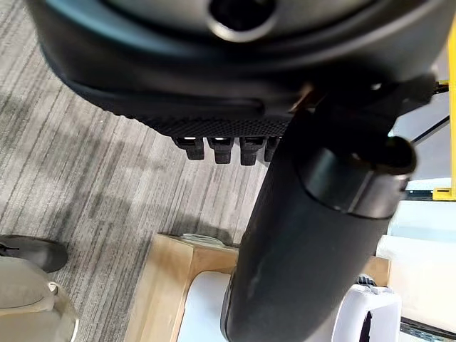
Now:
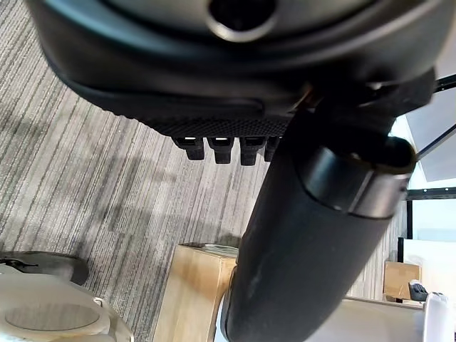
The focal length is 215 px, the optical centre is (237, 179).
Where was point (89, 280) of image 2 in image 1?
[69, 263]
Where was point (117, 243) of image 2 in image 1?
[96, 230]
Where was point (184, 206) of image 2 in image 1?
[164, 197]
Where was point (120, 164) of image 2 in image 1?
[101, 155]
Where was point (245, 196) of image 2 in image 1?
[226, 189]
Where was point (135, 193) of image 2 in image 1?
[115, 182]
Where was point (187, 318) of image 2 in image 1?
[161, 301]
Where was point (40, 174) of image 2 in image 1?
[21, 161]
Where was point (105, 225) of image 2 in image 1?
[85, 212]
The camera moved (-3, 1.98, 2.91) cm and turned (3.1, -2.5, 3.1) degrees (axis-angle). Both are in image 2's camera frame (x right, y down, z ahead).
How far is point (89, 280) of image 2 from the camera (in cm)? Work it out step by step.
Same point in image 1: (69, 263)
Lens distortion: small
Corrected for the turn = (69, 263) rotated by (-3.1, 2.5, -3.1) degrees = (85, 282)
Parallax in x = 85 - 89 = -4 px, too small to triangulate
Depth ~ 41.9 cm
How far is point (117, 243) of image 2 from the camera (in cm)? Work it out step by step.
Same point in image 1: (96, 230)
Lens distortion: small
Corrected for the turn = (96, 230) rotated by (-3.1, 2.5, -3.1) degrees = (110, 248)
Parallax in x = 110 - 117 = -7 px, too small to triangulate
Depth ~ 45.4 cm
